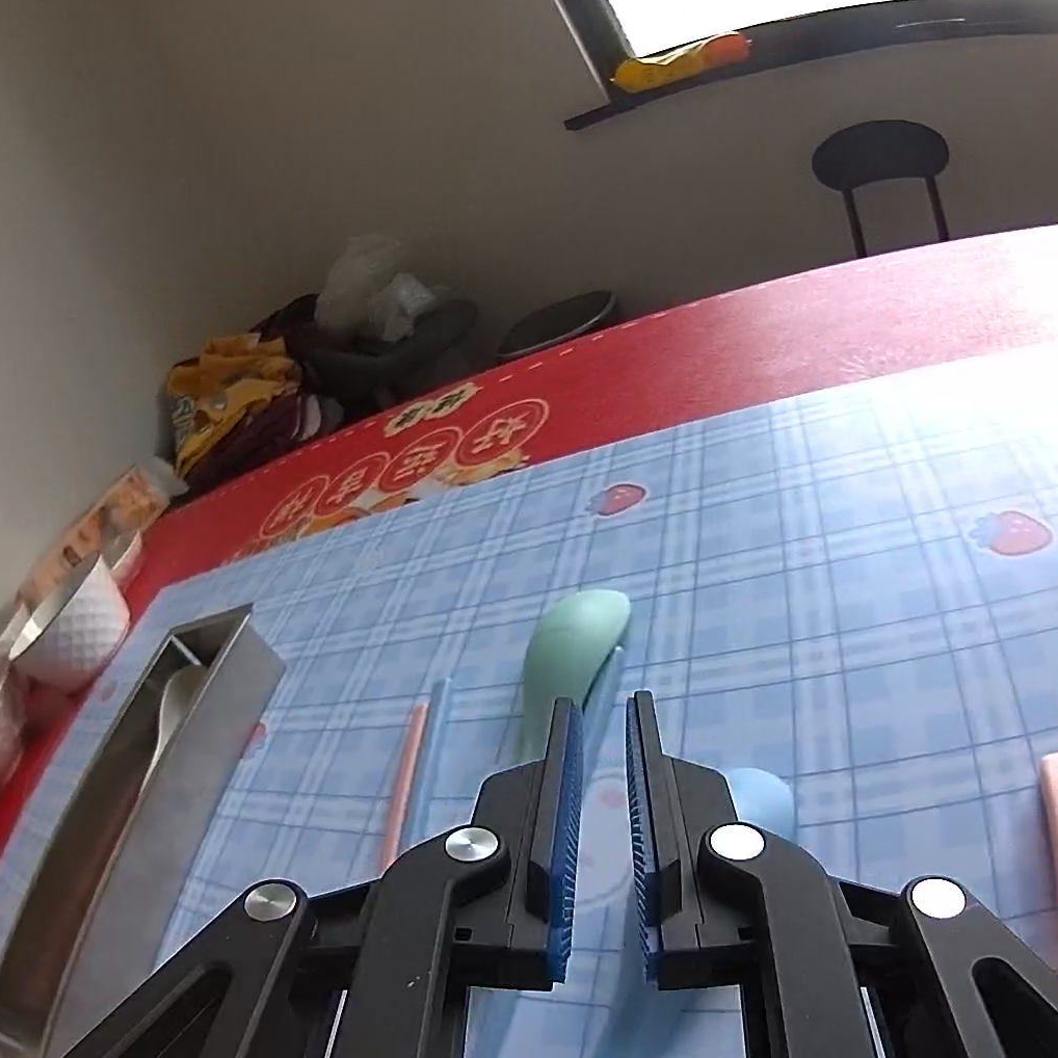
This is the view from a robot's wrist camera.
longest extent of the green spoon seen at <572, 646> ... 6 centimetres.
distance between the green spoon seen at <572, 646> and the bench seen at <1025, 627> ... 15 centimetres.
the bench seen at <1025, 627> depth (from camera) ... 16 centimetres.
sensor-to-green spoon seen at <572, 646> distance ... 22 centimetres.
